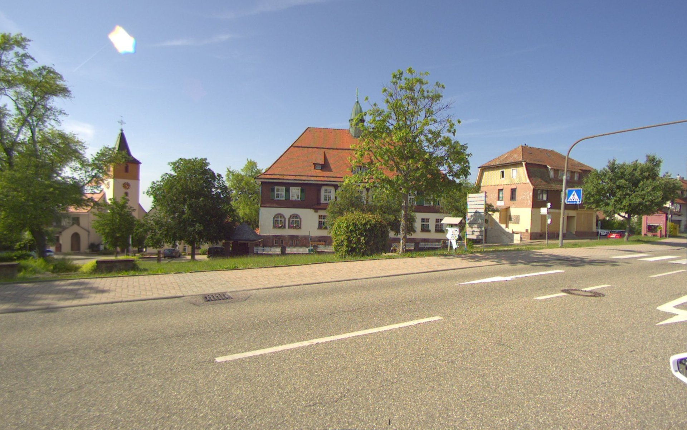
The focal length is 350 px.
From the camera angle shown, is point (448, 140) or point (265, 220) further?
point (265, 220)

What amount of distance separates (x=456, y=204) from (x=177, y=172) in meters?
32.1

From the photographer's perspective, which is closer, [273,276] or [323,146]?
[273,276]

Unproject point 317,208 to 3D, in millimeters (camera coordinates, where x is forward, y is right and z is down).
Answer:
(48655, -4006, -1200)

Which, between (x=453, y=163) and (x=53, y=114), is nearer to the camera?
(x=453, y=163)

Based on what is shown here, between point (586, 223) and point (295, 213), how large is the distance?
44984mm

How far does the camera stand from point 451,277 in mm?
8941

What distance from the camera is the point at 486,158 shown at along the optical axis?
57.6 m

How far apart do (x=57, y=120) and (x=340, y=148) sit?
1290 inches

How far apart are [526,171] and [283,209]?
34561mm

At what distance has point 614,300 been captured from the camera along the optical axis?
656cm

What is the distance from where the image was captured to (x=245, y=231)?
40.2 metres

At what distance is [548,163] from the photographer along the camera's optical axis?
169 feet

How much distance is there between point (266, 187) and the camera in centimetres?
4784

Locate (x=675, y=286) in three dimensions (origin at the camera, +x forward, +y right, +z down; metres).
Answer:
(8.04, 7.51, 1.51)

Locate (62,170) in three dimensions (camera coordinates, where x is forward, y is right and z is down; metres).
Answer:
(28.80, -23.21, -3.68)

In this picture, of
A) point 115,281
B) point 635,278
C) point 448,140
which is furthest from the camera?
point 448,140

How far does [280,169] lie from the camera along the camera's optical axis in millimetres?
48605

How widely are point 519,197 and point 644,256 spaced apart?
38.8 metres

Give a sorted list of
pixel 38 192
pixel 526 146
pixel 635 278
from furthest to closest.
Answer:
pixel 526 146, pixel 38 192, pixel 635 278

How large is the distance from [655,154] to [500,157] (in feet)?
99.2

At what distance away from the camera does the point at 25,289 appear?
650 centimetres

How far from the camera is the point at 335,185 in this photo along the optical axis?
1923 inches
